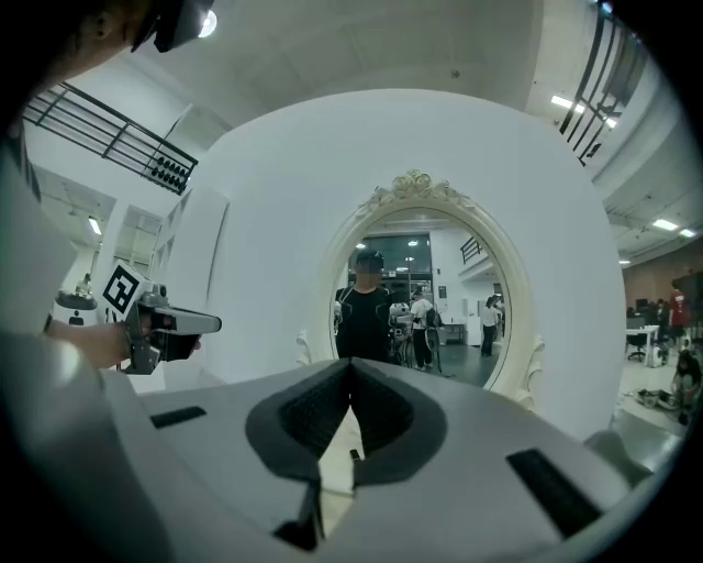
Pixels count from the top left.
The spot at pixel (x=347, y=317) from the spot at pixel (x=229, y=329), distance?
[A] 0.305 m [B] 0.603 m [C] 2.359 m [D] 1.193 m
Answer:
[B]
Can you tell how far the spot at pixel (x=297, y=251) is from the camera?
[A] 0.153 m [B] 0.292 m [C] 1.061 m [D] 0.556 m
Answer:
[D]
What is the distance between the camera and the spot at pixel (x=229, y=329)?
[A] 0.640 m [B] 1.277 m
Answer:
[A]
